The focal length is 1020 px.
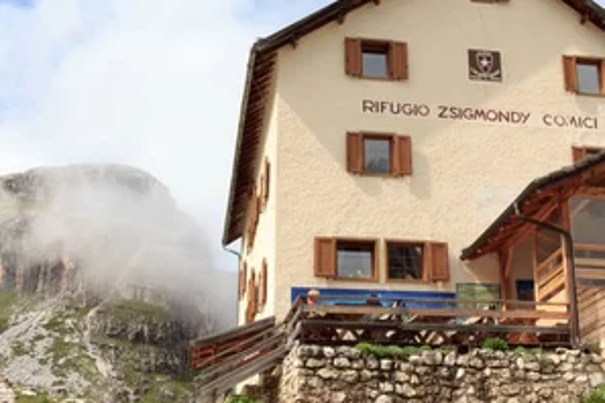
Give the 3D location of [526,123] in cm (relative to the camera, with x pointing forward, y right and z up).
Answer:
(2887, 642, 225)

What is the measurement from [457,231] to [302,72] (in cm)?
620

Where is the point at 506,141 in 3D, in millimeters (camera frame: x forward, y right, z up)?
(28605, 5780, 1708)

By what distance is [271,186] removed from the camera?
2768cm

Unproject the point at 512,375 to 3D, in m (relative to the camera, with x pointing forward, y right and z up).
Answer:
(21.89, 4.57, -3.79)

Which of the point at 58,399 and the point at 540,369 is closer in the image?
the point at 540,369

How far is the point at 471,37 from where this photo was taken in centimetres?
2979

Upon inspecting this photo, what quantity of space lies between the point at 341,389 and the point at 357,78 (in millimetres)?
10457

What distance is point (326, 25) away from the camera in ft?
96.0

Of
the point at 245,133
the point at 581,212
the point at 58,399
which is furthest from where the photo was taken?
the point at 58,399

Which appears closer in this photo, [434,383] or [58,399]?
[434,383]

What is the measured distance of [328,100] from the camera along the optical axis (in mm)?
28404

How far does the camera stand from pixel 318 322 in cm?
2256

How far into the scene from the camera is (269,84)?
2978 centimetres

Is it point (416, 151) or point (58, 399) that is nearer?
point (416, 151)

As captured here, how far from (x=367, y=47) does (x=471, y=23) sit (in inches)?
129

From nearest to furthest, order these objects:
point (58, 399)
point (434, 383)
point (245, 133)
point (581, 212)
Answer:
1. point (434, 383)
2. point (581, 212)
3. point (245, 133)
4. point (58, 399)

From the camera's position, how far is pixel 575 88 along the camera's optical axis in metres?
29.6

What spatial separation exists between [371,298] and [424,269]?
139 inches

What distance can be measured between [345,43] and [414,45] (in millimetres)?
2035

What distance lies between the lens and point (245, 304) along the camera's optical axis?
1328 inches

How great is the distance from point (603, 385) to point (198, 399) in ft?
29.5

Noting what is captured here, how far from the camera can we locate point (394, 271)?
26.8 m
